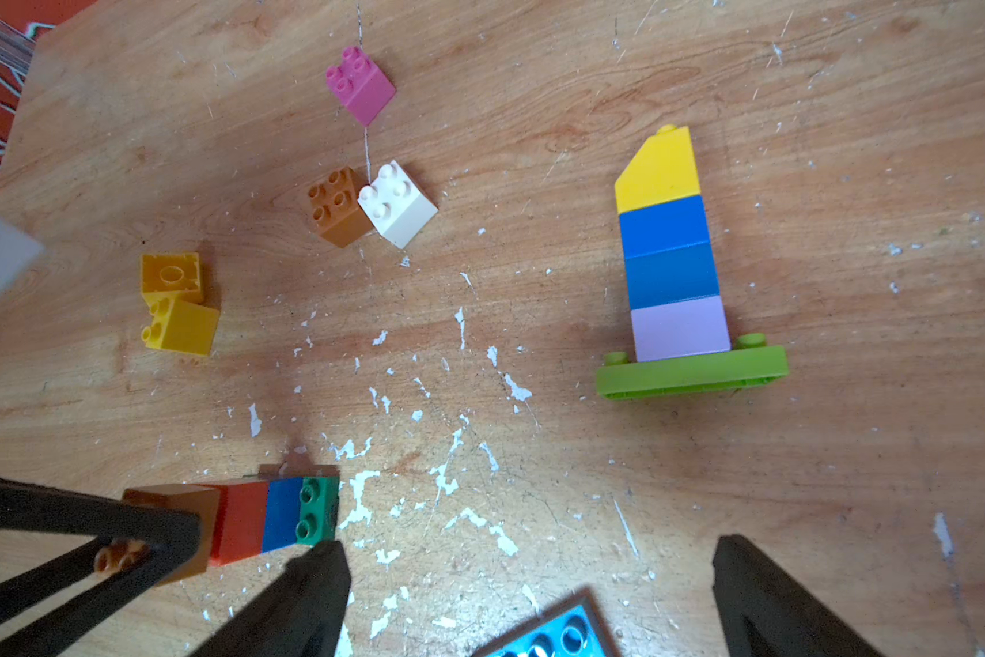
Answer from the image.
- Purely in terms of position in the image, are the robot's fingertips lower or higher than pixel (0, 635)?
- In the image, the robot's fingertips appear higher than pixel (0, 635).
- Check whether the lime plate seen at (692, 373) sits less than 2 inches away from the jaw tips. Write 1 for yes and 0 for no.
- 0
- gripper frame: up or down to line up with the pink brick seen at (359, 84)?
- In gripper coordinates, the vertical direction toward the pink brick seen at (359, 84) is up.
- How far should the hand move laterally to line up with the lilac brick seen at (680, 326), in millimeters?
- That's 54 millimeters right.
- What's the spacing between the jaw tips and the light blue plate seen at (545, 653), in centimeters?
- The light blue plate seen at (545, 653) is 8.7 centimeters away.
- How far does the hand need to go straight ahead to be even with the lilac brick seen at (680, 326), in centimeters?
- That'd be 6.7 centimeters.
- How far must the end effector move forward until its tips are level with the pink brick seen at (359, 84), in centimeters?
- The pink brick seen at (359, 84): 22.7 centimeters.
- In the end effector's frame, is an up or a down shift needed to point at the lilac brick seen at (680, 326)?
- For pointing at the lilac brick seen at (680, 326), the required vertical shift in the gripper frame is up.
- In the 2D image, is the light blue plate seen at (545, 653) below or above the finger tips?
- The light blue plate seen at (545, 653) appears below the finger tips in the 2D image.
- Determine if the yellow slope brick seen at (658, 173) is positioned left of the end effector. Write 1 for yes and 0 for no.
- 0
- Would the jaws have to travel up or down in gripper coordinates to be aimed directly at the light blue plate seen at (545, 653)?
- In the gripper frame, pointing straight at the light blue plate seen at (545, 653) requires the gripper to move down.
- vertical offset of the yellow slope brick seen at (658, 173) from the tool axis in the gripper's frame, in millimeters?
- In the gripper's own frame, the vertical correction needed to align with the yellow slope brick seen at (658, 173) is 73 millimeters up.
